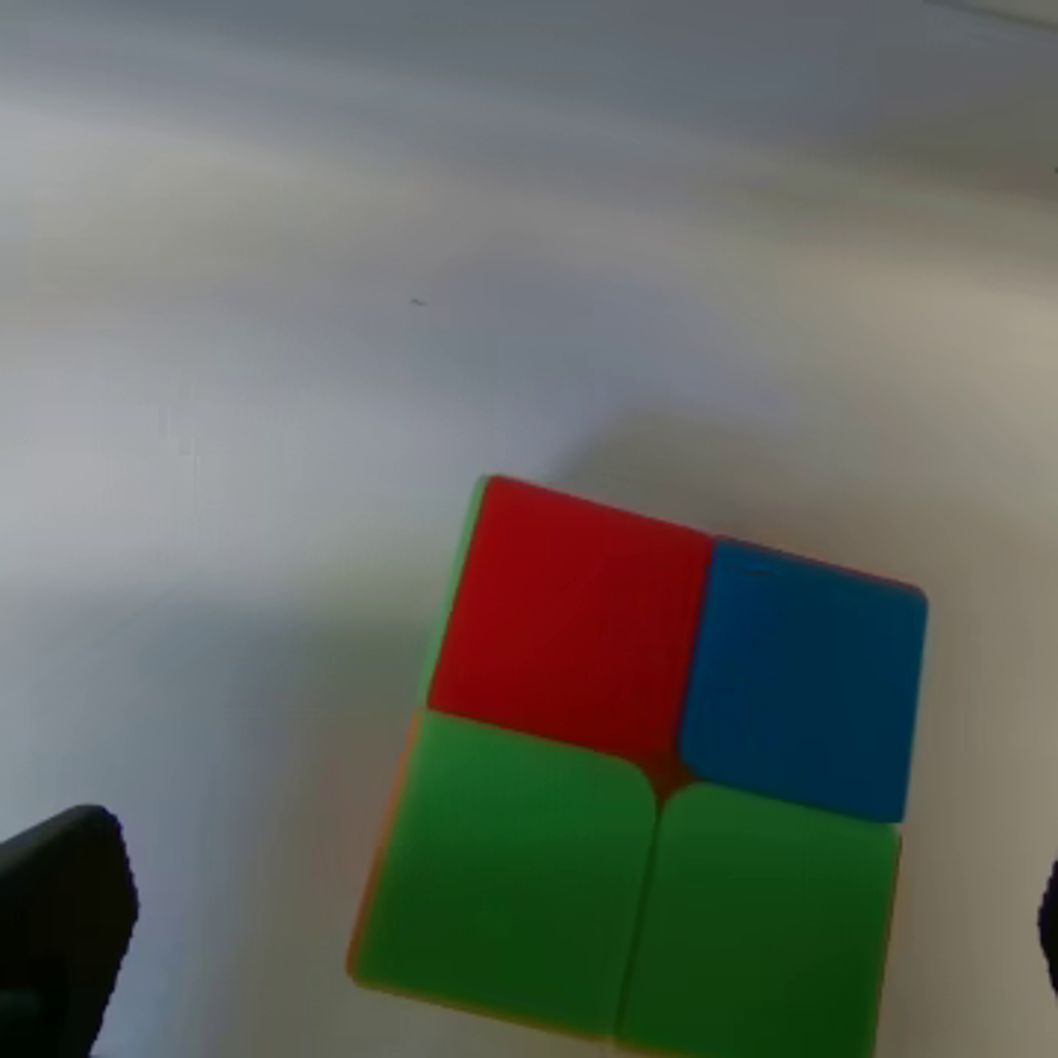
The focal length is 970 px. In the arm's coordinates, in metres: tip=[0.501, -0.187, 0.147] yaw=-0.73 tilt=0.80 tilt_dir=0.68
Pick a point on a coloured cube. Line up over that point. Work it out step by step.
Coloured cube: pixel (653, 777)
Spot straight below the gripper: (591, 833)
Error right in the image ≈ 0.006 m
Error up in the image ≈ 0.005 m
Image right, in the arm's axes = (cos(yaw), sin(yaw)) = (cos(-0.73), sin(-0.73)) = (0.745, -0.667)
Image up, in the arm's axes = (-sin(yaw), cos(yaw)) = (0.667, 0.745)
Move = error right × image right + error up × image up = 0.006 × (0.745, -0.667) + 0.005 × (0.667, 0.745) = (0.008, 0.000) m
Target = tip + move = (0.501, -0.187) + (0.008, 0.000) = (0.509, -0.187) m
Distance to move = √(0.008² + 0.000²) = 0.008 m
Lined up before the move (within 0.02 m)? 0.008 < 0.02, so yes
